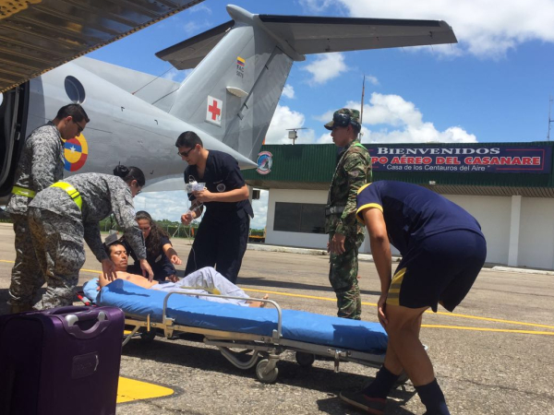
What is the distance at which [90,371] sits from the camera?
2.07 meters

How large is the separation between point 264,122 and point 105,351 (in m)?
9.00

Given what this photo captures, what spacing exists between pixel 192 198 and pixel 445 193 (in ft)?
72.6

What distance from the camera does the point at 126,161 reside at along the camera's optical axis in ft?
23.1

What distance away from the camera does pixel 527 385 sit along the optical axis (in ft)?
11.4

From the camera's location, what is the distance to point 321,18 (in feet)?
29.3

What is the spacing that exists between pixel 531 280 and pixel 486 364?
42.7 feet

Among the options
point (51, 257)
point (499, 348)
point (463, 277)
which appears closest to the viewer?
point (463, 277)

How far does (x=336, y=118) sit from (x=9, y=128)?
3541 millimetres

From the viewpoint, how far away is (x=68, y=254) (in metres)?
3.82

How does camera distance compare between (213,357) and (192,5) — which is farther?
(213,357)

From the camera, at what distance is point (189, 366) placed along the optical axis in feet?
12.2

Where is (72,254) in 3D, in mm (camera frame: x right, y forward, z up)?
(-1499, 3835, -349)

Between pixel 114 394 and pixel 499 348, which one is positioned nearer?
pixel 114 394

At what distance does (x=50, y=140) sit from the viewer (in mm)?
4316

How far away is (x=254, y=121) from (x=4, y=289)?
18.5 ft

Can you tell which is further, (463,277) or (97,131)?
(97,131)

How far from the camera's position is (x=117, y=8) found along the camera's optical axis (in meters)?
2.44

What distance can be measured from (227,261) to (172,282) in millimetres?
836

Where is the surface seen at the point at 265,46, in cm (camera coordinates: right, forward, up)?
(-22, 1008, 317)

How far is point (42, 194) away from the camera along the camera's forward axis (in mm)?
3865

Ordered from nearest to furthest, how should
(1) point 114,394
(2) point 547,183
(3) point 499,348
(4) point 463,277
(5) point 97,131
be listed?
1. (1) point 114,394
2. (4) point 463,277
3. (3) point 499,348
4. (5) point 97,131
5. (2) point 547,183

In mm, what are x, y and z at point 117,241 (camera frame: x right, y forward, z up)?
(-1497, 4900, -318)
